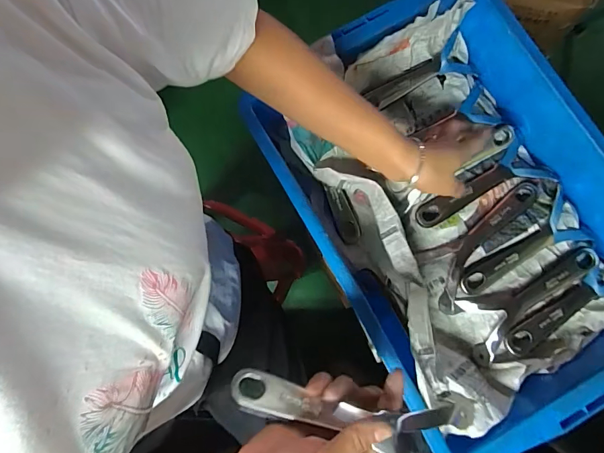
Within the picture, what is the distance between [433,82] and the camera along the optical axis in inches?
20.31

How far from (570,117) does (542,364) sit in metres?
0.29

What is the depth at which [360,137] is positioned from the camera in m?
0.39

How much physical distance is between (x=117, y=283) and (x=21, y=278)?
4.8cm

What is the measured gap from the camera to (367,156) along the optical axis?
398 millimetres

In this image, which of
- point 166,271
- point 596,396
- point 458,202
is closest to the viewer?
point 166,271

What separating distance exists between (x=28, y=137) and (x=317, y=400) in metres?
0.27

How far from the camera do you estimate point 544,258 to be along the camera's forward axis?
1.617 ft

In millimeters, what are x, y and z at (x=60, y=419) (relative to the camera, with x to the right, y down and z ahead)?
(-126, 100, 222)

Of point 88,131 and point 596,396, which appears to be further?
point 596,396

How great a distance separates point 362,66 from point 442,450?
437mm

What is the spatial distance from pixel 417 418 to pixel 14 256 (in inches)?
11.47

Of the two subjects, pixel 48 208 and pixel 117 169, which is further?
pixel 117 169

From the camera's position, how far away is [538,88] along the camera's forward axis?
0.46 metres

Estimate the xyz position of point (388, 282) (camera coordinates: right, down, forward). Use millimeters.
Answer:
(116, 72, 520)

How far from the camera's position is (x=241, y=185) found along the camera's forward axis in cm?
118.7

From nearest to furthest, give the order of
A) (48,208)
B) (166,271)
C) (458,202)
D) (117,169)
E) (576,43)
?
1. (48,208)
2. (117,169)
3. (166,271)
4. (458,202)
5. (576,43)

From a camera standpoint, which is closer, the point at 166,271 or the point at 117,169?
the point at 117,169

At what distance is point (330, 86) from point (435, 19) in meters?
0.24

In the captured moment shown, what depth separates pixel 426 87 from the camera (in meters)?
0.52

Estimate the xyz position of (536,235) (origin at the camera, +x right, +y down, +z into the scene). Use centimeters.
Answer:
(30.1, 1.0, 48.5)

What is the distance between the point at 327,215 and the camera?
0.54 metres

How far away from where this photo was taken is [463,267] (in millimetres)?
495
